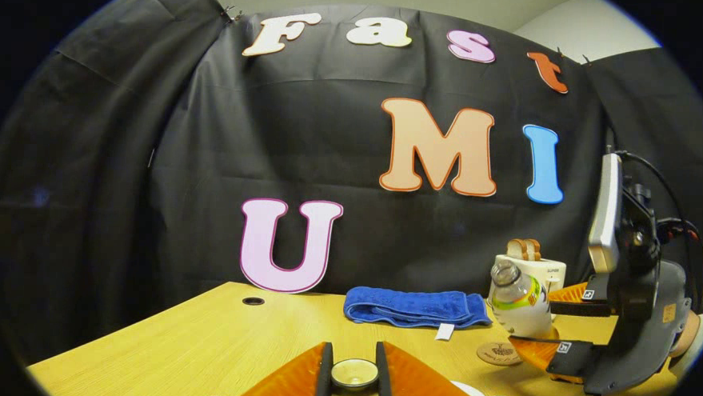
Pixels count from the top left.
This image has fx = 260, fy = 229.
Operator: Would the coaster at (499,353) be farther from the viewpoint than point (429,395)? Yes or no?
Robot: Yes.
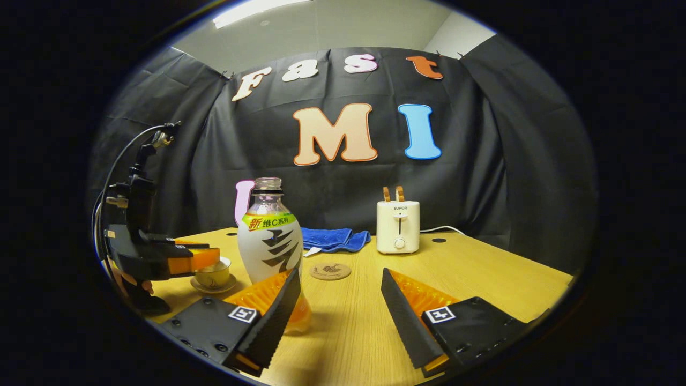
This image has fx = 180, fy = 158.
Operator: Would the teacup at (213,274) be farther from the viewpoint than the folded blue towel at (335,238)? Yes or no?
Robot: No.
